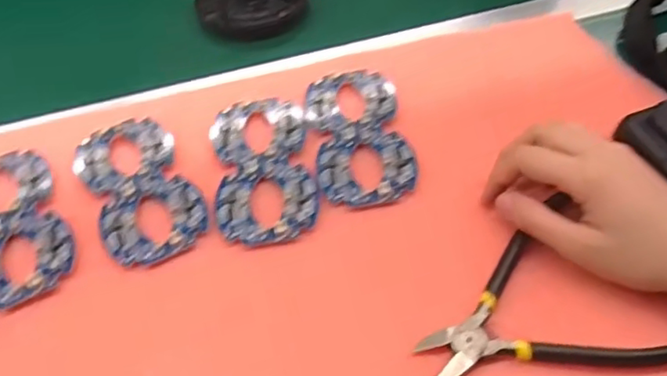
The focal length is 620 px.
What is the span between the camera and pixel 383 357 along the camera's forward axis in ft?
1.100

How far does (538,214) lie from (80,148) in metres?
0.313

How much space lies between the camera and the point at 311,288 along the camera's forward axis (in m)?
0.367

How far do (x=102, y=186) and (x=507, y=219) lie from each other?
0.267 meters

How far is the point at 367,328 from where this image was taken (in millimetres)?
347

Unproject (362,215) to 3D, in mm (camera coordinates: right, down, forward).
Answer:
(18, 17, 400)

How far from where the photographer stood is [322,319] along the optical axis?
354 millimetres

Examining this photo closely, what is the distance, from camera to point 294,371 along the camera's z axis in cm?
33.5

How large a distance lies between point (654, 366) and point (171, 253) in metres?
0.280

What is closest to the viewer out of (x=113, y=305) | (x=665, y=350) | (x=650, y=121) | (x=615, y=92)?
(x=665, y=350)

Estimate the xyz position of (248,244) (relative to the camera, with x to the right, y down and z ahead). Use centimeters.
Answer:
(-5.3, 3.5, 38.7)

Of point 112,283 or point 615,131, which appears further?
point 615,131

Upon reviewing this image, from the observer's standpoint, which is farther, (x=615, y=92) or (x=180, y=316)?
(x=615, y=92)

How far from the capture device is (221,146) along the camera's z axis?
0.438 metres

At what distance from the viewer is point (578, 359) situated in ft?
1.086

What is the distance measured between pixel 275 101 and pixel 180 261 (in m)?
0.146

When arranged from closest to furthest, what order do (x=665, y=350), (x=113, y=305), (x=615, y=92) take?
(x=665, y=350), (x=113, y=305), (x=615, y=92)

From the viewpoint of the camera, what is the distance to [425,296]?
0.355 meters

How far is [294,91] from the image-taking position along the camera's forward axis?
18.48 inches

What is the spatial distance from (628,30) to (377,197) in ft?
0.929

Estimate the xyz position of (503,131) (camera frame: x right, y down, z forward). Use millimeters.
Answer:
(125, -42, 454)

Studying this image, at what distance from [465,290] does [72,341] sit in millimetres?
224
